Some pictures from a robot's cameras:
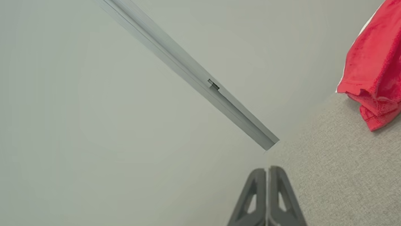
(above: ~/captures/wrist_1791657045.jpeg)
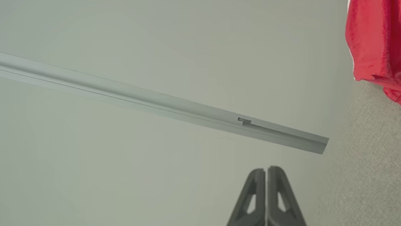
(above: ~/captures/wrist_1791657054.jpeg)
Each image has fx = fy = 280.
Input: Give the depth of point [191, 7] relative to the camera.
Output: 0.695 metres
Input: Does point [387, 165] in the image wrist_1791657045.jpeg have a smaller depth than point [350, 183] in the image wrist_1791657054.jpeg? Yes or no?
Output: yes
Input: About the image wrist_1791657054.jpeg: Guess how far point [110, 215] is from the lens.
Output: 0.933 metres
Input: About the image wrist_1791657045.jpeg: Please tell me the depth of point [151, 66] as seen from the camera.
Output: 0.805 metres
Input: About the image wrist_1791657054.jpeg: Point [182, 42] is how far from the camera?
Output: 0.722 metres
